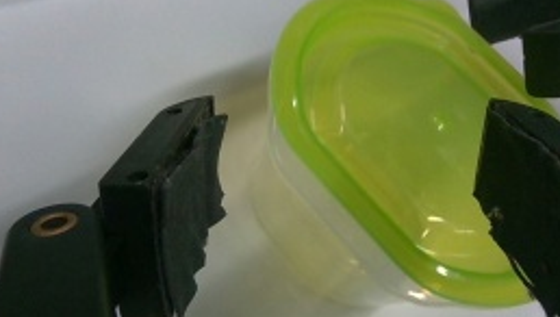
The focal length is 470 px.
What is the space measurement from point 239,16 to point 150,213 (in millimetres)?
162

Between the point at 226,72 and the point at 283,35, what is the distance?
71mm

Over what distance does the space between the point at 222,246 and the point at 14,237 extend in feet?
0.30

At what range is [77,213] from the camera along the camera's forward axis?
2.84 inches

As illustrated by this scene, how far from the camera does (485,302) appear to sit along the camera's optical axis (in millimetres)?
102

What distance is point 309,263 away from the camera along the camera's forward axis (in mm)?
163

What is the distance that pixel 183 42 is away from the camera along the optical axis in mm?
195

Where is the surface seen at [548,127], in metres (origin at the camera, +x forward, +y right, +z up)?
(0.085, 0.050, 0.006)

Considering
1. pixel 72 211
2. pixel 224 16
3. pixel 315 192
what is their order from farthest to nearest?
pixel 224 16 → pixel 315 192 → pixel 72 211

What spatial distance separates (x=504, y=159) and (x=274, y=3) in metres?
0.17

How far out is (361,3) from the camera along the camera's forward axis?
5.85 inches

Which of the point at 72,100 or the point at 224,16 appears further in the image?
the point at 224,16

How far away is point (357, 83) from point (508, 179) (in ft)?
0.18

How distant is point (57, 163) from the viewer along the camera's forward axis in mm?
150

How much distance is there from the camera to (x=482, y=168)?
0.10m

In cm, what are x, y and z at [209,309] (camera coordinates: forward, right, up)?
(14.5, -2.1, -4.4)

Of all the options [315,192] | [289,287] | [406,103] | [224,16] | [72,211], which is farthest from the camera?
[224,16]

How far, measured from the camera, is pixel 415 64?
148mm

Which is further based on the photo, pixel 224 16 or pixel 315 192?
pixel 224 16

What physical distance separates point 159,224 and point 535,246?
6.3 centimetres

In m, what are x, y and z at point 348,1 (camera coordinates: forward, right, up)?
(0.146, 0.022, 0.050)

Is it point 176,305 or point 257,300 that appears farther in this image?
point 257,300

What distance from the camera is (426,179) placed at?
0.399ft
